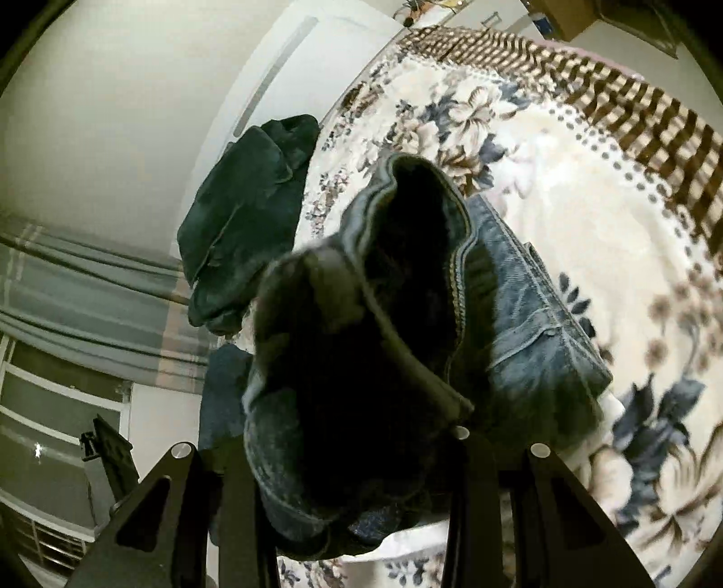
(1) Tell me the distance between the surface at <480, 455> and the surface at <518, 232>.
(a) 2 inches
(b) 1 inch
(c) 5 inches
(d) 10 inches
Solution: c
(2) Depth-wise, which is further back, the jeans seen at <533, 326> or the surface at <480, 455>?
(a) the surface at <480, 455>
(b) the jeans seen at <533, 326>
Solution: b
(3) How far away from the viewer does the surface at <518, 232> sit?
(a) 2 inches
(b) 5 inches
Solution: b
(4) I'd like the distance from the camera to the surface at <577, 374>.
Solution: 3 inches
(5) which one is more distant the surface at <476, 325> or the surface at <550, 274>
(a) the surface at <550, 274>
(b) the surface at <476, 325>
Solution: b
